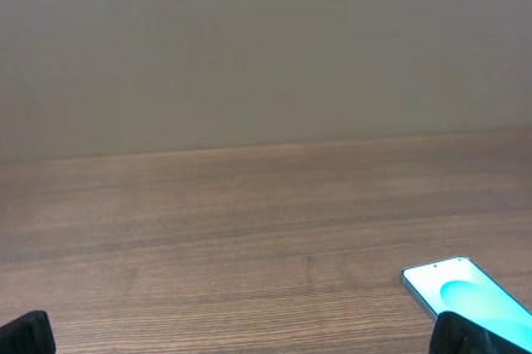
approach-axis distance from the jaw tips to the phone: 192 millimetres
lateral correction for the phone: right
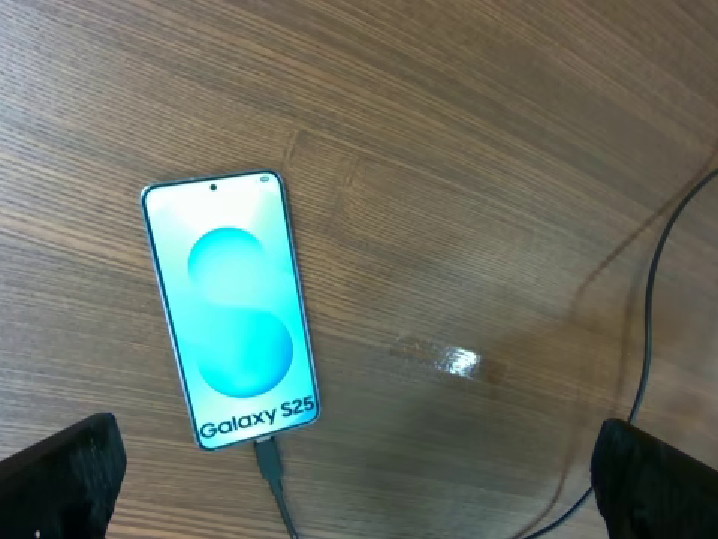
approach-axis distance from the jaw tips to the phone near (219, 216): 163 millimetres
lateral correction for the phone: left
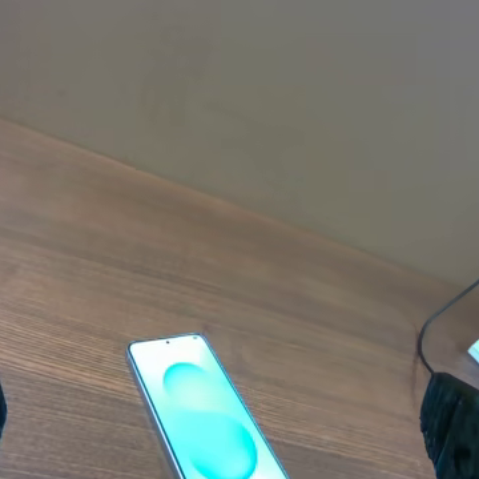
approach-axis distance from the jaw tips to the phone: 129 millimetres
